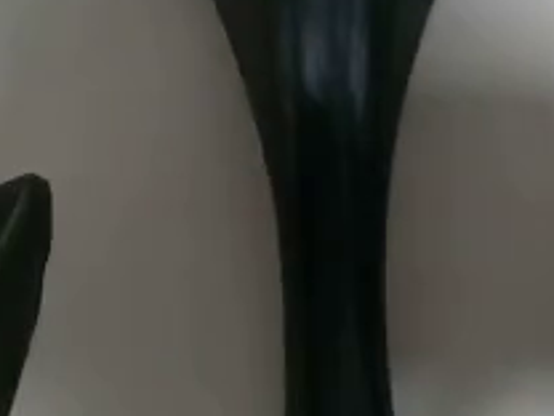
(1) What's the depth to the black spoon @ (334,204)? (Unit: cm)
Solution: 13 centimeters
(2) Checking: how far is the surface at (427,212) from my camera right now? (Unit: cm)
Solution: 15 centimeters
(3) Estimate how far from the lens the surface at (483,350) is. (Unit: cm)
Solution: 15 centimeters
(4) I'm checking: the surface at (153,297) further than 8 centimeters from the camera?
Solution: yes
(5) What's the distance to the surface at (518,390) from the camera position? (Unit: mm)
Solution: 153 millimeters
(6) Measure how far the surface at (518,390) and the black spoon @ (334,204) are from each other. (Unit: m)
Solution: 0.05 meters
